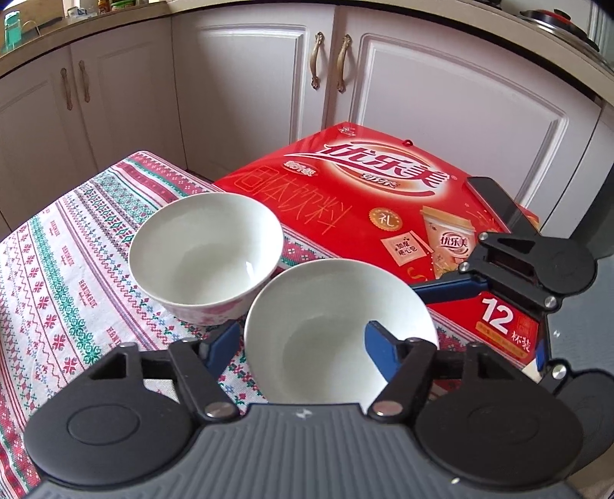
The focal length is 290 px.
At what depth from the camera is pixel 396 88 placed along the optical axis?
50.3 centimetres

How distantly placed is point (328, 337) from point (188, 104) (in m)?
1.023

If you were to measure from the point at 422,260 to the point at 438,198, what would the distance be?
0.446 ft

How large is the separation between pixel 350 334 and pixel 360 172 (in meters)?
0.261

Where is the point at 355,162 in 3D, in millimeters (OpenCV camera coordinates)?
(74, -139, 397)

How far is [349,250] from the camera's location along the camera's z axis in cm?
28.0

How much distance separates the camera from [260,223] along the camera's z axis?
21.4cm

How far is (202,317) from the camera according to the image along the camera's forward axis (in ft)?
0.553

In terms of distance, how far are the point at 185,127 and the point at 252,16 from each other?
1.857 feet

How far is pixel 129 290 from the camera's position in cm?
21.3

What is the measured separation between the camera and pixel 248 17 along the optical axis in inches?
20.97

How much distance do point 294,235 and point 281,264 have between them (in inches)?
1.46

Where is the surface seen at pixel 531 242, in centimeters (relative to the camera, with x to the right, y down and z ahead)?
(13.9, -0.9, 13.4)

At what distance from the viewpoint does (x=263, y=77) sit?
0.644m

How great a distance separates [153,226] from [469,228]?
359mm

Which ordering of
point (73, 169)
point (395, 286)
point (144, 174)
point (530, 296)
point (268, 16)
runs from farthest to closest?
point (73, 169) > point (268, 16) > point (144, 174) > point (395, 286) > point (530, 296)

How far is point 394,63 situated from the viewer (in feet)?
1.538

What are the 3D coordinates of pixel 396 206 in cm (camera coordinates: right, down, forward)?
(11.3, -6.4, 33.8)

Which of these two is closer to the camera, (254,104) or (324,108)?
(324,108)

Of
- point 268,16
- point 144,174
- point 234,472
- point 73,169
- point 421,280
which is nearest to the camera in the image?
point 234,472

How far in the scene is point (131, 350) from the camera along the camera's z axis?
8.5cm

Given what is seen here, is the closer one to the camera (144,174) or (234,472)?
(234,472)

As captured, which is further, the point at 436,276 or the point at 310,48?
the point at 310,48
